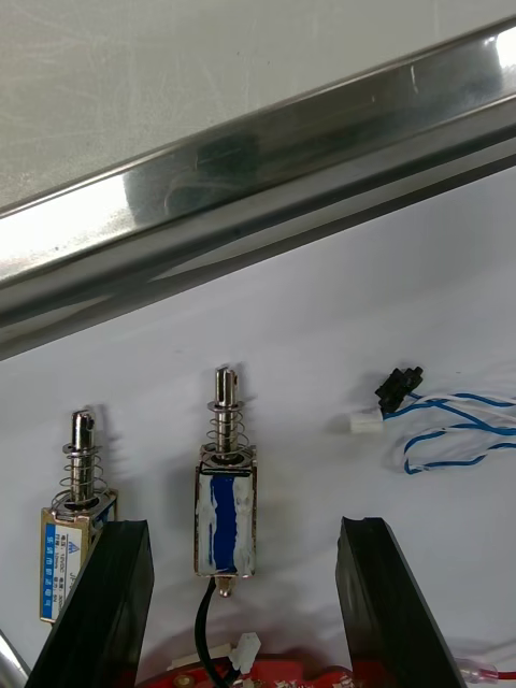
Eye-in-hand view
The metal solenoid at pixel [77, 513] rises 1.9 centimeters from the table.
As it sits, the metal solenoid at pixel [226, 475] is 1.6 centimeters tall.
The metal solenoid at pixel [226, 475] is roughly 1.5 centimeters across.
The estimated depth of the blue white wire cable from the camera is 11.8 centimeters.
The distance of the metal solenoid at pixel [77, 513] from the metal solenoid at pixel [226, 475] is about 3.8 centimeters.
